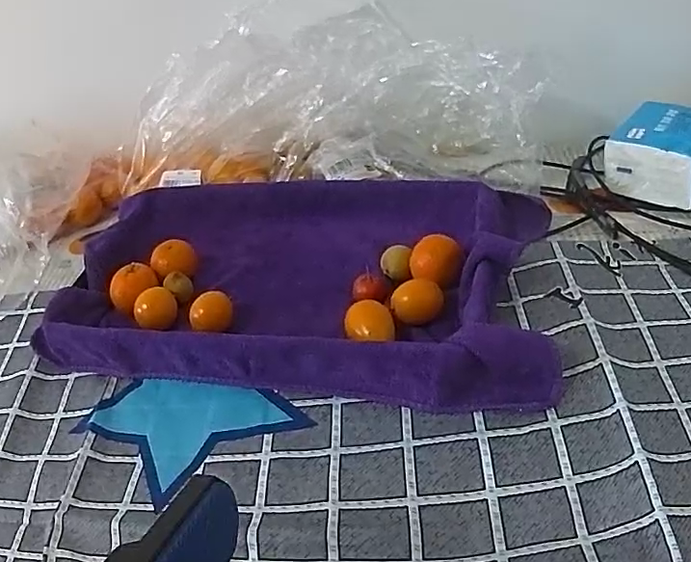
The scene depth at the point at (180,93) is 598 mm.
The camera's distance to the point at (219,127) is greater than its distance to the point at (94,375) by 192 mm.
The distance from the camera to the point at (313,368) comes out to 363 mm.
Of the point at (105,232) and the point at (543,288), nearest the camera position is the point at (543,288).
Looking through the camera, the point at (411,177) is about 534 mm away.
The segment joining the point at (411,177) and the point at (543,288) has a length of 177 mm.
